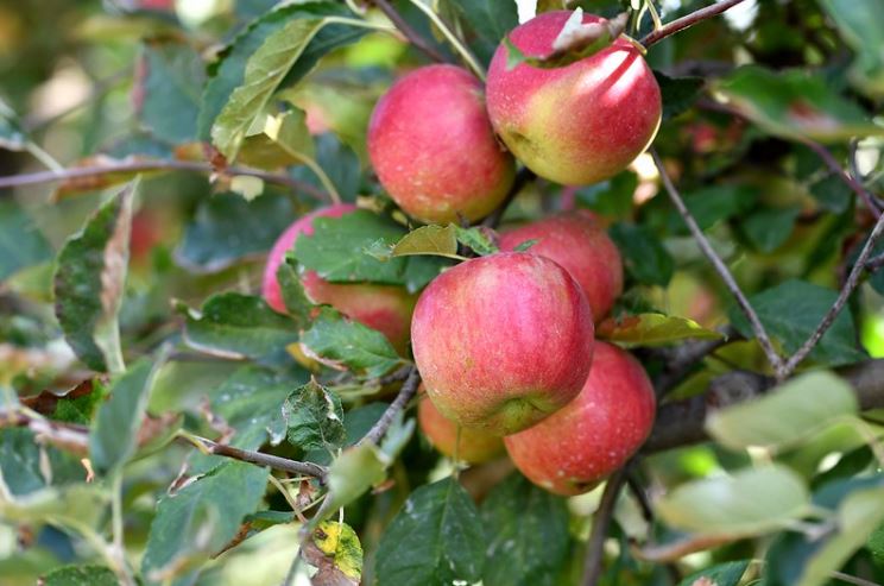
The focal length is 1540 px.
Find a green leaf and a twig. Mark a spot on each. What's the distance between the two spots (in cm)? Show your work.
Green leaf: pixel (94, 283), depth ≈ 68.4 cm
Twig: pixel (719, 268), depth ≈ 68.0 cm
Difference in the image plane ≈ 27.7 cm
Depth difference = 68.4 - 68.0 = 0.4 cm
Distance = sqrt(difference in the image plane^2 + depth difference^2) = sqrt(27.7^2 + 0.4^2) = 27.7 cm
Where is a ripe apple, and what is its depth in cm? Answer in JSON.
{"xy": [502, 340], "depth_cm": 60.4}
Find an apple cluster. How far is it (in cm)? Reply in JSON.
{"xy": [510, 296], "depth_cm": 60.5}
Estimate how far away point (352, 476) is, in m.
0.539
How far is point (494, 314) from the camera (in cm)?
60.5
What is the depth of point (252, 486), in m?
0.575
